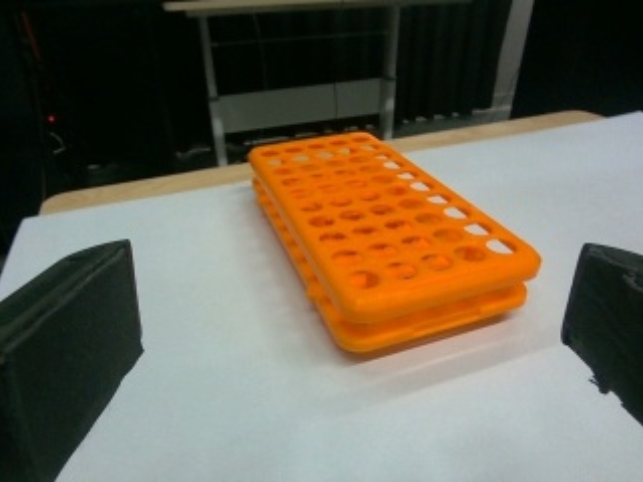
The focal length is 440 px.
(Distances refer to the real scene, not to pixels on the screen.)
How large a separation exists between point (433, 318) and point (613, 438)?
99mm

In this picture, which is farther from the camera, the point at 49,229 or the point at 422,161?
the point at 422,161

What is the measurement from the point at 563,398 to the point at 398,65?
2.33m

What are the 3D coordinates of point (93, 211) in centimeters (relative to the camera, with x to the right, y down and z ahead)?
(-21.6, -2.8, 40.6)

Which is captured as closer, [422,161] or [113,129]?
[422,161]

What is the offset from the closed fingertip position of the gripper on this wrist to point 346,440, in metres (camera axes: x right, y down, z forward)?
(0.005, 0.088, 0.095)

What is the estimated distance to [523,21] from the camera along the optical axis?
2478mm

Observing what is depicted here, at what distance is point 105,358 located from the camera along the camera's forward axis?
0.07 m

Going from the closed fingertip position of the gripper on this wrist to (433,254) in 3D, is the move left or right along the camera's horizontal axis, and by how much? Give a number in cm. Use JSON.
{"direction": "right", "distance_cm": 5.9}

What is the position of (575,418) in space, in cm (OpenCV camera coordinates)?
(12.6, 8.8, 21.8)

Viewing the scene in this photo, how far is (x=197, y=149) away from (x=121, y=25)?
768mm

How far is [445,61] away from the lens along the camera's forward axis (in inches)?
94.63

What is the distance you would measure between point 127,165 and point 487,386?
1857 millimetres

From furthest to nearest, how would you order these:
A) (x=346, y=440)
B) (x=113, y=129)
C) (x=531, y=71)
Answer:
(x=113, y=129), (x=531, y=71), (x=346, y=440)

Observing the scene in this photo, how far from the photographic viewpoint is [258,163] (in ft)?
1.24

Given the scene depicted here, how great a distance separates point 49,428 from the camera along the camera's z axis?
0.06 meters

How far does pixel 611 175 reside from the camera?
0.46m

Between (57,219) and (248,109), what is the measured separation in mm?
1451

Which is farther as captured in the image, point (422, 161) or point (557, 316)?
point (422, 161)

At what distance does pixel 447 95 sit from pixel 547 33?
1.16 metres

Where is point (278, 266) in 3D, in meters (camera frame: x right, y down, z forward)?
(-0.033, 0.019, 0.332)

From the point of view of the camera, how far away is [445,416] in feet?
0.72

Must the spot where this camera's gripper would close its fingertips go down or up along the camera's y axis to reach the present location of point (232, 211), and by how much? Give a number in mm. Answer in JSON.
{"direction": "up", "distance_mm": 35}

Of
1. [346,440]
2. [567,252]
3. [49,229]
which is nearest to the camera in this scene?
[346,440]

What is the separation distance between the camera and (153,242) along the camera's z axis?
36.1cm

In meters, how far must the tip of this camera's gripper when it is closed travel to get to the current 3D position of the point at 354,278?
0.13

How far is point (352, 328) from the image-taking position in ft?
0.78
